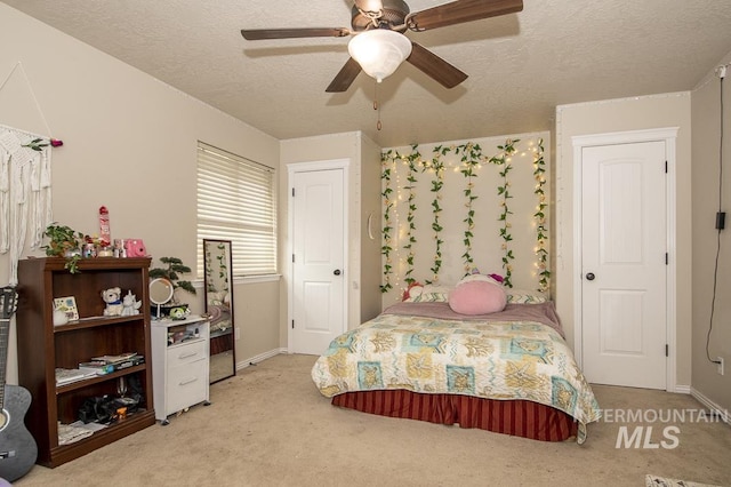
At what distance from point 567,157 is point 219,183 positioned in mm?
3292

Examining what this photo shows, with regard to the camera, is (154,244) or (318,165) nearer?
(154,244)

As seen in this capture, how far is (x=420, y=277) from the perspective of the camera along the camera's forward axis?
512 centimetres

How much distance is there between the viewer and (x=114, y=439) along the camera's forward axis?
2.54 metres

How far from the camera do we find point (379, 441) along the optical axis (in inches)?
102

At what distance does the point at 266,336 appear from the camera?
4668mm

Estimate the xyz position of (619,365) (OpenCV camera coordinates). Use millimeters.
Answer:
(2238, 1071, 3678)

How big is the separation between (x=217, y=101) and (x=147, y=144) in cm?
80

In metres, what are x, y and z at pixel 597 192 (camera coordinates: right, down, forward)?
(2.09, -0.46, 3.76)

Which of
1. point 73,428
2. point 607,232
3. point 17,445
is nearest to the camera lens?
point 17,445

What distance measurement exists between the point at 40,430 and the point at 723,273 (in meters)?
4.39

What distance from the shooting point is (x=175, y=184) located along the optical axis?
3.50 m

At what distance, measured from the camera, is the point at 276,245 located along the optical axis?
4.96 metres

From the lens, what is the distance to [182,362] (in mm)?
3021

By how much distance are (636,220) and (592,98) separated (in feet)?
3.72

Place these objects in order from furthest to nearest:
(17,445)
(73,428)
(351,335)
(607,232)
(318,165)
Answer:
(318,165) → (607,232) → (351,335) → (73,428) → (17,445)

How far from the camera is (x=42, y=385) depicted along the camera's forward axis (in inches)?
88.4

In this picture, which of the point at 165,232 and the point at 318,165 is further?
the point at 318,165

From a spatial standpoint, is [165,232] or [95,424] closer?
[95,424]

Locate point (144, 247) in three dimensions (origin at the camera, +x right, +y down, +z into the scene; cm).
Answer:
(-159, 3, 301)

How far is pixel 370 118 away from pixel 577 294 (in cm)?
258

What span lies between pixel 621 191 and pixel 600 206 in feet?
0.69

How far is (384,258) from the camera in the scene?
209 inches
